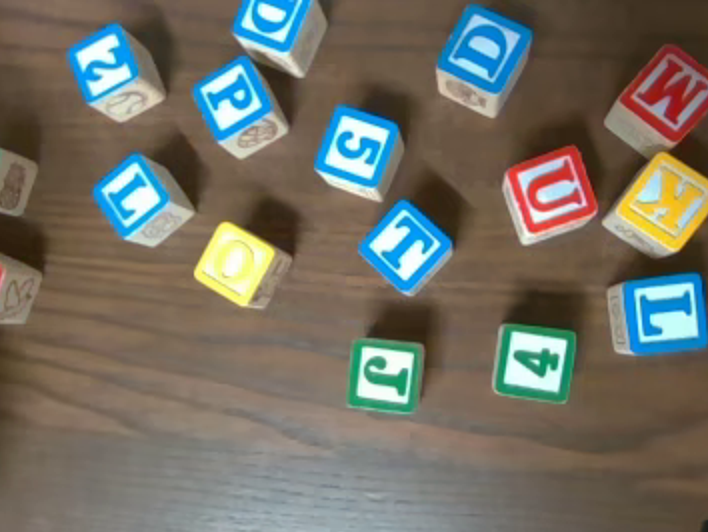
Q: Setting something down next to the green-lettered block at (389, 361) but not between the green-lettered block at (389, 361) and the yellow cube at (663, 209), which side of the green-lettered block at (389, 361) should it go, right or left?
A: left
Q: Is a small rightward camera yaw a good way to centre the yellow cube at (663, 209)?
A: yes
Q: With y measured upward from the image's bottom edge, which of the green-lettered block at (389, 361) or the yellow cube at (663, 209) comes first when sorting by y descending?
A: the yellow cube
